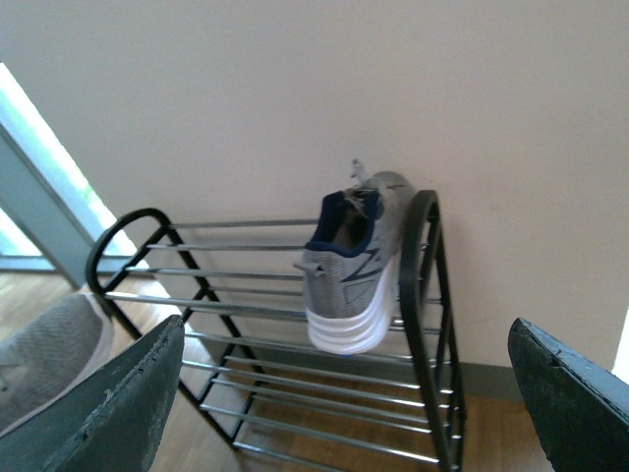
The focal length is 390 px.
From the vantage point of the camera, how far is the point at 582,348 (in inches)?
24.86

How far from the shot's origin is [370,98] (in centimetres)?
46.2

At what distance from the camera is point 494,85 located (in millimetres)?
414

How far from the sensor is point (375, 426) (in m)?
0.855

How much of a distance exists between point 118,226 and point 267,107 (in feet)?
1.026

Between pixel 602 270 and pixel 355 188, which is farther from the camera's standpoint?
pixel 602 270

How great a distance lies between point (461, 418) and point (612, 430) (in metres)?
0.803

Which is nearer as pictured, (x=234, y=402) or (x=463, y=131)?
(x=463, y=131)

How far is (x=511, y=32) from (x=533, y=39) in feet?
0.072

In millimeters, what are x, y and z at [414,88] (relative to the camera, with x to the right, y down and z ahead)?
(112, -172, 441)

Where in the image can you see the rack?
[296, 344]

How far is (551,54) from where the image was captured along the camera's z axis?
382 mm

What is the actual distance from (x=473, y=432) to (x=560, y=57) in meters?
0.681

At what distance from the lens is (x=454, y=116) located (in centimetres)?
44.8

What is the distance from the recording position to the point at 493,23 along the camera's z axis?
14.91 inches

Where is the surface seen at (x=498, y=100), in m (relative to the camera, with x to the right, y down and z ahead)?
(0.201, -0.153, 0.424)

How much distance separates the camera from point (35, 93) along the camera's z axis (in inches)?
25.17

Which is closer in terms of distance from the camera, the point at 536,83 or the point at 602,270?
the point at 536,83
